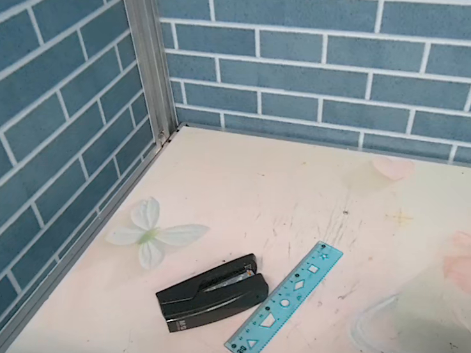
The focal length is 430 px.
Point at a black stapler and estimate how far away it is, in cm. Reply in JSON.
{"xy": [226, 290], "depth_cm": 39.9}
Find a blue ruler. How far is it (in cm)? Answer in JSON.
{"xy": [285, 299], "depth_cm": 41.7}
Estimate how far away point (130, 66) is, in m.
0.61
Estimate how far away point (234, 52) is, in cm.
56.7
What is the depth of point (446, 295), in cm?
41.3
